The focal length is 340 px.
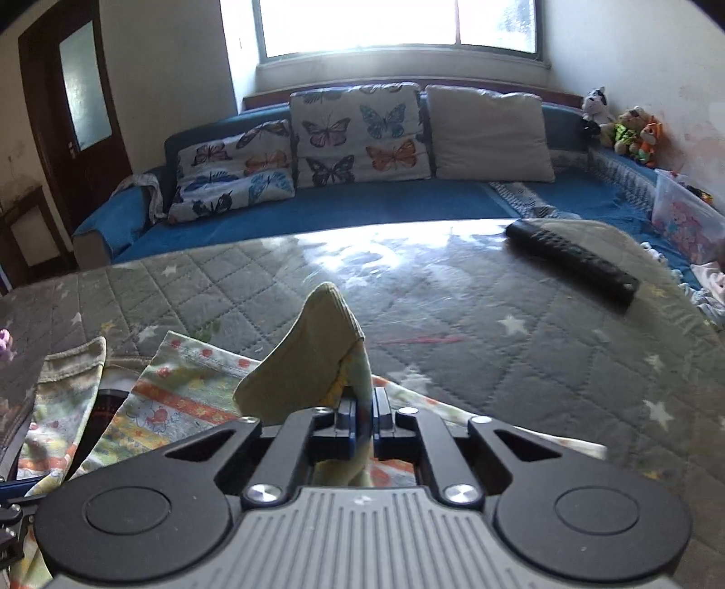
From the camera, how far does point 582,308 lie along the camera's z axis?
25.7 centimetres

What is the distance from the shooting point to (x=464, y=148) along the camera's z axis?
137.3 centimetres

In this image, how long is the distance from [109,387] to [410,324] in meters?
0.271

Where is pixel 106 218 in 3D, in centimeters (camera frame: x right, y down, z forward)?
(-106.1, -39.3, 105.3)

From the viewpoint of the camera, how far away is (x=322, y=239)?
0.375 m

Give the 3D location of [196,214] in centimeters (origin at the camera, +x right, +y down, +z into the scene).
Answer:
(-72.7, -43.0, 129.8)

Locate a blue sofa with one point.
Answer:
[363,204]

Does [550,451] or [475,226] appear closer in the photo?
[550,451]

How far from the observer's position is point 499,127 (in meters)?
1.313

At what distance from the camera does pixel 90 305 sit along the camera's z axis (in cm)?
33.0

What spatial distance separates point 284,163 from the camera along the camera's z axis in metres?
1.436

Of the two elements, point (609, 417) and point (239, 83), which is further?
point (239, 83)

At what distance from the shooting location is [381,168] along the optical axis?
1404 mm

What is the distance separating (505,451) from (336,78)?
2.400m

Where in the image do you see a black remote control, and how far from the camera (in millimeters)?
(571,263), 293 millimeters

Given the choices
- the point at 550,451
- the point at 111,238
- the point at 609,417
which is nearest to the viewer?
the point at 550,451

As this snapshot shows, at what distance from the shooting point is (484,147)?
1.354 metres

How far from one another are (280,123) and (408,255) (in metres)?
1.414

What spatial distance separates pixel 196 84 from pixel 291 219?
3.587 ft
